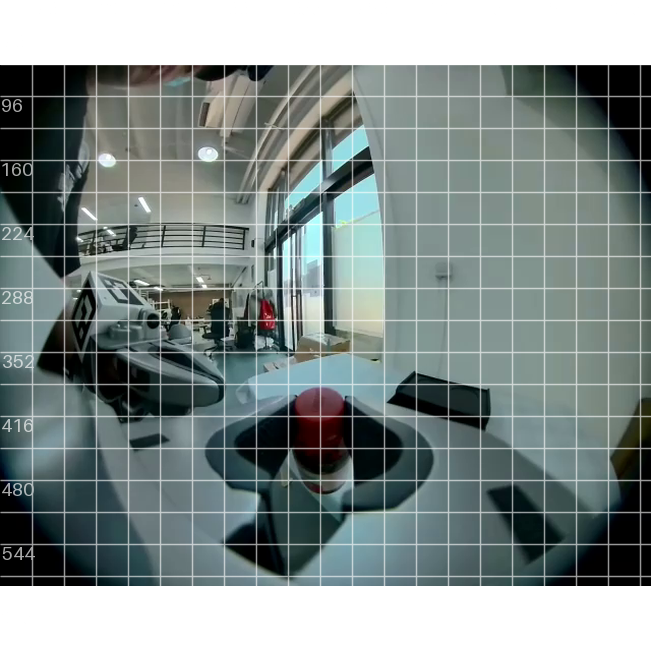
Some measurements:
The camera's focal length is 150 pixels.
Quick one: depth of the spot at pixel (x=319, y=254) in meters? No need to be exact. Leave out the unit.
2.0
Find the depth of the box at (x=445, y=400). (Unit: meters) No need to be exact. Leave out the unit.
0.3
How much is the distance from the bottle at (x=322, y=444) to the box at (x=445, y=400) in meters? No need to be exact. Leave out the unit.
0.4
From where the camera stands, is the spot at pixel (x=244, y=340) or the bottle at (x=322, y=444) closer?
bottle at (x=322, y=444)
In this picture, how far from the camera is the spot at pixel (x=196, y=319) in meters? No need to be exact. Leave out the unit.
4.4
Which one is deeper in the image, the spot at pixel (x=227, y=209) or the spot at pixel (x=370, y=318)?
spot at pixel (x=227, y=209)
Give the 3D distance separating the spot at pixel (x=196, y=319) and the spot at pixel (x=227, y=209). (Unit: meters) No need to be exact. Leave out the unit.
3.8
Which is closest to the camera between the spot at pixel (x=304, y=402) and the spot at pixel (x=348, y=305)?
spot at pixel (x=304, y=402)
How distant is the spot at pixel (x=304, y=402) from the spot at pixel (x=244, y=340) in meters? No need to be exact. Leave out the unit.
3.9
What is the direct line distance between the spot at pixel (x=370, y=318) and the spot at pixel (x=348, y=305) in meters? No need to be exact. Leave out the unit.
0.3
